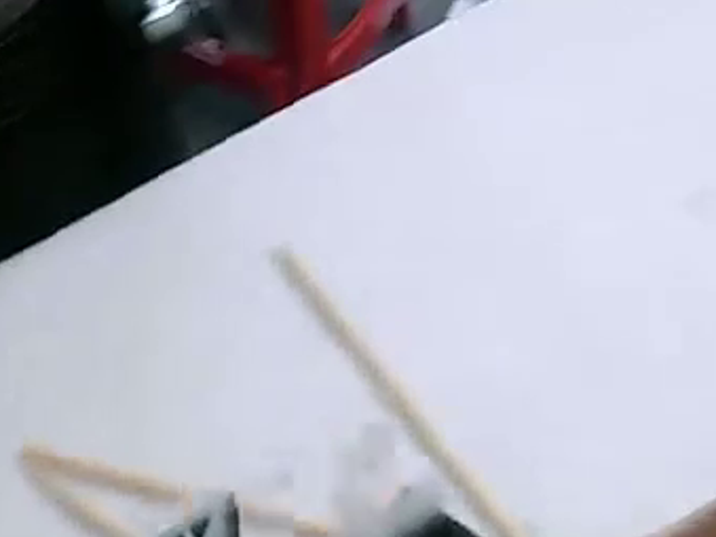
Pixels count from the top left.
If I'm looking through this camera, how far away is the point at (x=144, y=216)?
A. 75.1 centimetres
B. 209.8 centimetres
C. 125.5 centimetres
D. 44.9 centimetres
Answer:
D
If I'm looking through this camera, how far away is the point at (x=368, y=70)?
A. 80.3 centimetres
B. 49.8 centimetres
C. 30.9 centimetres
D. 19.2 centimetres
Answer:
B
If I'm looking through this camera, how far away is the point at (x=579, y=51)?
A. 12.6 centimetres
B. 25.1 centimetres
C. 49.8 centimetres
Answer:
C
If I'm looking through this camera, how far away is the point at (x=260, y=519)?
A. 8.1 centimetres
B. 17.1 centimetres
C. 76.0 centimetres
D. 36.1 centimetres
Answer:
D
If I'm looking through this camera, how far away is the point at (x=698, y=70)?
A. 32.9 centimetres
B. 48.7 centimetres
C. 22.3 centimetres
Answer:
B
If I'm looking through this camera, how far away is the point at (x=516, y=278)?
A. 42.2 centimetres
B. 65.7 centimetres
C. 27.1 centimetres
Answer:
A
